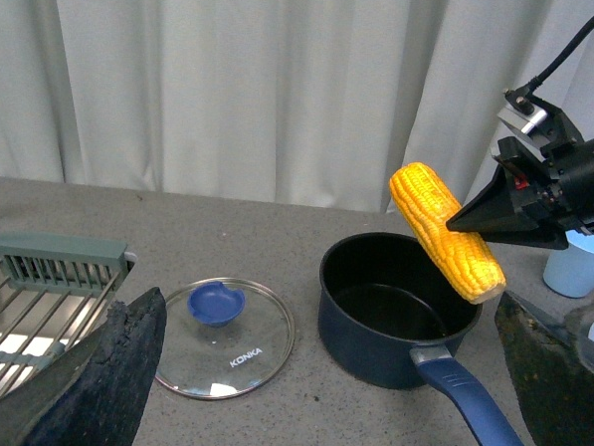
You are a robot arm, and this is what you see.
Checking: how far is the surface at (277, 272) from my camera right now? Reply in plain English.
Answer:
Approximately 0.556 m.
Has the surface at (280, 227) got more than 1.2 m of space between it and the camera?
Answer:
no
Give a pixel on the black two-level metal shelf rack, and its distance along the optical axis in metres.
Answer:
I can't find the black two-level metal shelf rack in this picture.
